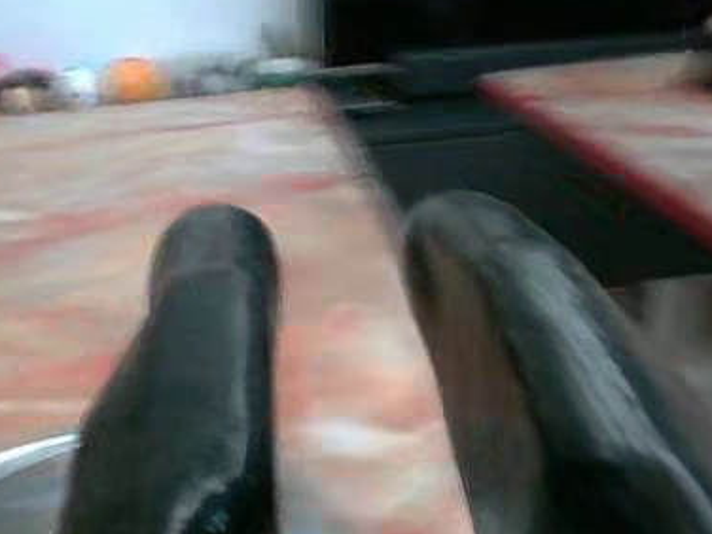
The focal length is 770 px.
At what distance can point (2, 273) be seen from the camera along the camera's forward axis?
0.452 meters

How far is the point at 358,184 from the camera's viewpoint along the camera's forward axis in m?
0.579

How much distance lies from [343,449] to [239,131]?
20.93 inches

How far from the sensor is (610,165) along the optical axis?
0.636m

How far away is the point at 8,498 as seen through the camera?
22.1cm

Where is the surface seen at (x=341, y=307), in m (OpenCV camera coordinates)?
(-0.008, 0.021, 0.398)

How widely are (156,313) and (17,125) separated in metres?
0.855

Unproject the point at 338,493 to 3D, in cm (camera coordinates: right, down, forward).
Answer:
(-0.7, 8.0, 27.2)

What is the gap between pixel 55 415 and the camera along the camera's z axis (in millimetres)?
316

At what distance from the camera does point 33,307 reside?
16.09 inches

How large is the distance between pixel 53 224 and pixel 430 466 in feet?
1.175

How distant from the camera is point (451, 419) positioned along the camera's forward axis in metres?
0.094

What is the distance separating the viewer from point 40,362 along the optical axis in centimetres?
35.6

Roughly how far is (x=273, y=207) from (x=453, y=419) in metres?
0.459

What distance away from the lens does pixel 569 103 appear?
0.794 m

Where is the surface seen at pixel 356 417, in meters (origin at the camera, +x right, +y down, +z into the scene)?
(0.000, 0.061, 0.313)
